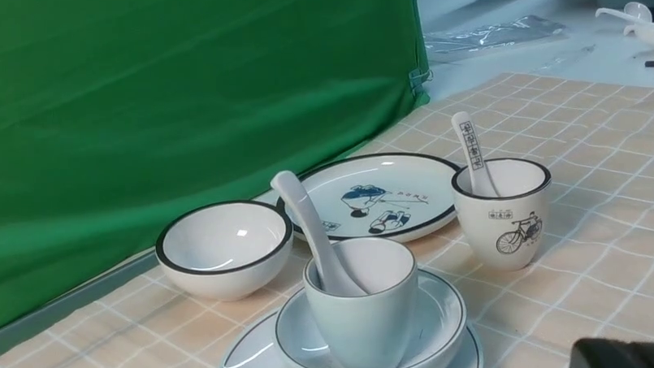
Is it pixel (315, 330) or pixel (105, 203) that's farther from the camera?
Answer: pixel (105, 203)
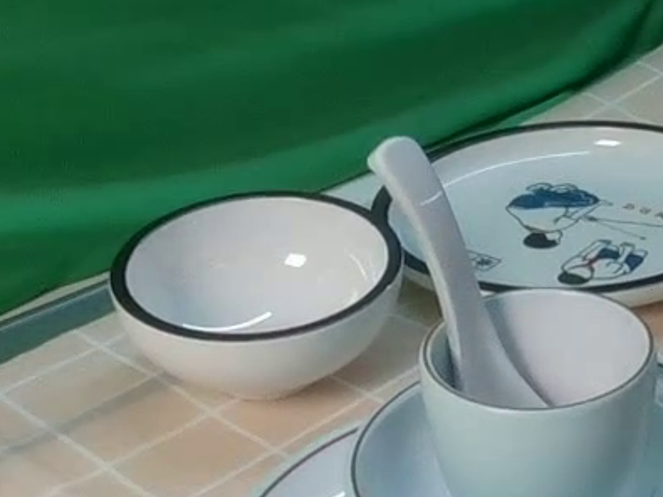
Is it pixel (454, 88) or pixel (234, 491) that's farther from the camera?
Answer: pixel (454, 88)
